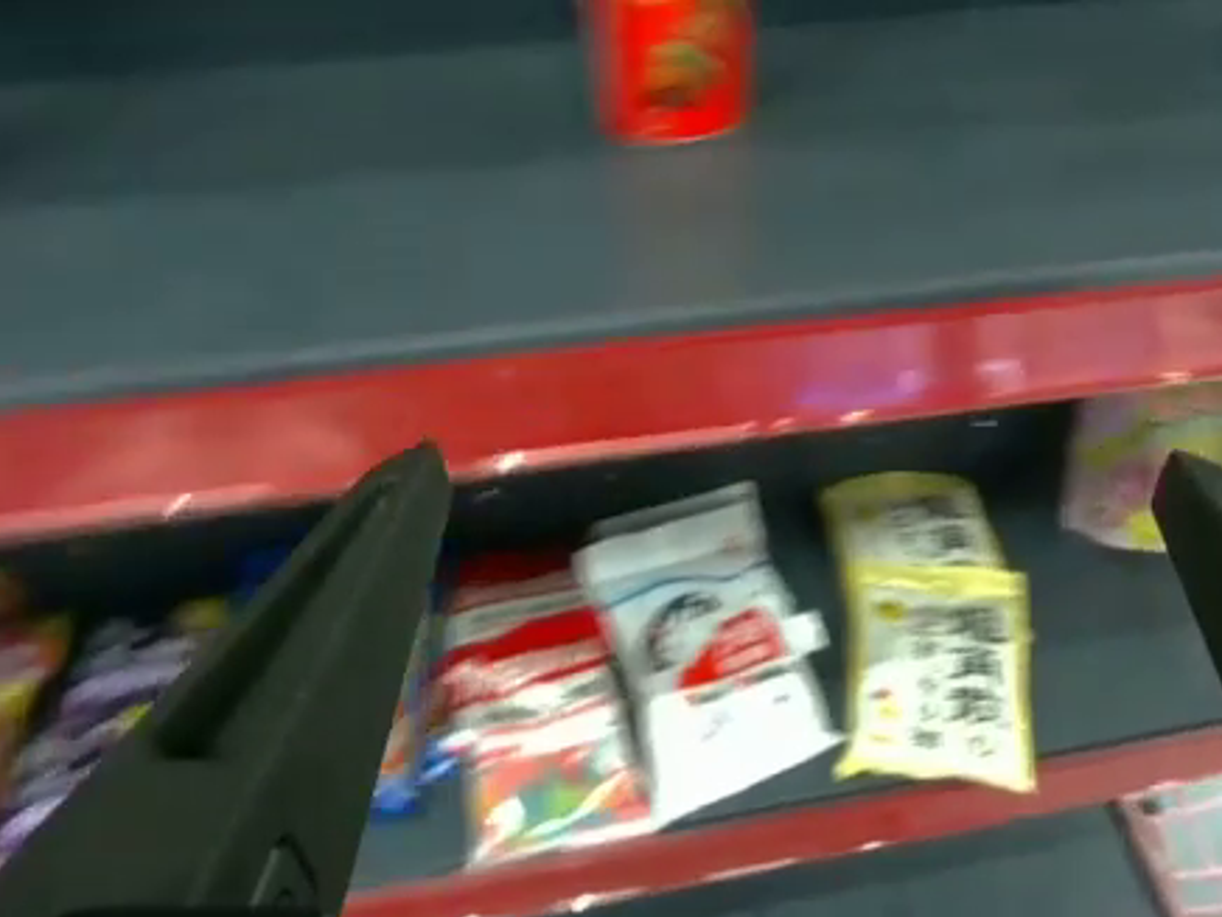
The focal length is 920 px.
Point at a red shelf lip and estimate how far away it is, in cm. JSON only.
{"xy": [32, 472], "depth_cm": 30.5}
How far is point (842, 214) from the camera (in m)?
0.377
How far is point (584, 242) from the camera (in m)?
0.366
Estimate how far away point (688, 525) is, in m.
0.726
